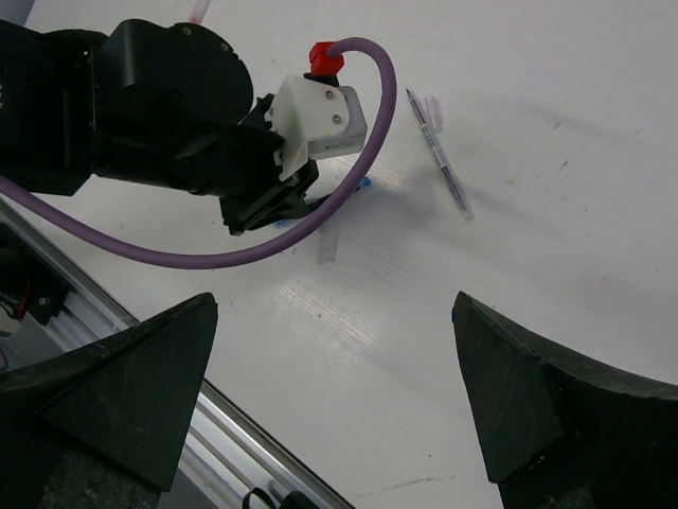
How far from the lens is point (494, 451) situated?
0.109 meters

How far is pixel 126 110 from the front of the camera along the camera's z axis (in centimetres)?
21.1

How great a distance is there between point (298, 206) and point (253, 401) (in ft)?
0.721

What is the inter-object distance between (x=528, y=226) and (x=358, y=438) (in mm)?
254

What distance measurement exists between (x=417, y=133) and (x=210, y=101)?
0.244 m

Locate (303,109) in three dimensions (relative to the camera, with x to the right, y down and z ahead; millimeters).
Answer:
(-29, -94, 273)

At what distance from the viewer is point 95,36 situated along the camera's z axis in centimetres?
22.8

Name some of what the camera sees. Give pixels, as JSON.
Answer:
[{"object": "pale clear-grey pen", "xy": [445, 171]}]

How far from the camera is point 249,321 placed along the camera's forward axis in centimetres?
46.1

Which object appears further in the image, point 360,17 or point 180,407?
point 360,17

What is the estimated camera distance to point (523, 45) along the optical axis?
15.04 inches

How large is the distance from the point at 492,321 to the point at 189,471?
1.559 ft

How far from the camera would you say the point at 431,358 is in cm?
38.5

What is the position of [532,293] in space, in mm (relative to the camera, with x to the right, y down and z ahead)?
(160, 35, 359)

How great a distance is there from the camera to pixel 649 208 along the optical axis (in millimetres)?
333

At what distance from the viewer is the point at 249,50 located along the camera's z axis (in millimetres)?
500

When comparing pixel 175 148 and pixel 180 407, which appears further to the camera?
pixel 175 148

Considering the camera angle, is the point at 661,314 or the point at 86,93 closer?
the point at 86,93
